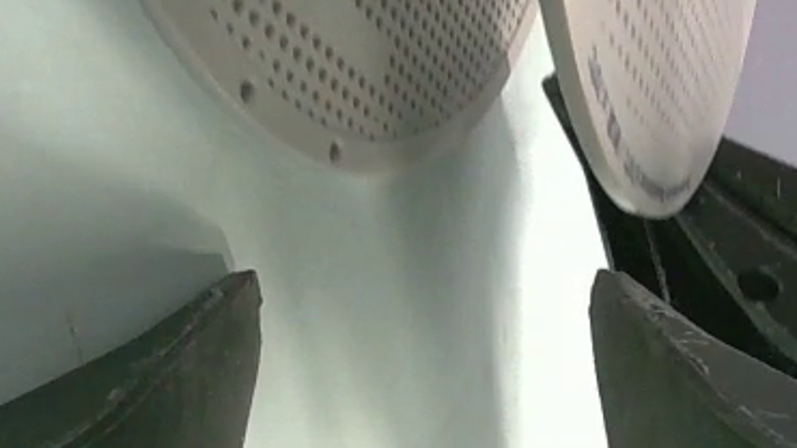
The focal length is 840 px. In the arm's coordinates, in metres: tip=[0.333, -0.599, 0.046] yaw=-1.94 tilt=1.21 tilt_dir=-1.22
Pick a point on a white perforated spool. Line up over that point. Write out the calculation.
White perforated spool: pixel (360, 22)
Where the gripper would land: (296, 270)
Offset right in the picture ~ 0.017 m
Offset up in the picture ~ 0.046 m
Picture right, in the arm's axes = (cos(yaw), sin(yaw)) = (cos(-1.94), sin(-1.94)) = (-0.361, -0.933)
Picture up, in the arm's axes = (-sin(yaw), cos(yaw)) = (0.933, -0.361)
Move = offset right * picture right + offset up * picture up = 0.017 * (-0.361, -0.933) + 0.046 * (0.933, -0.361) = (0.037, -0.032) m
Goal = tip + move = (0.333, -0.599) + (0.037, -0.032) = (0.370, -0.631) m
Length of the move = sqrt(0.037**2 + (-0.032)**2) = 0.049 m
Already lined up (within 0.02 m)? 0.049 >= 0.02, so no
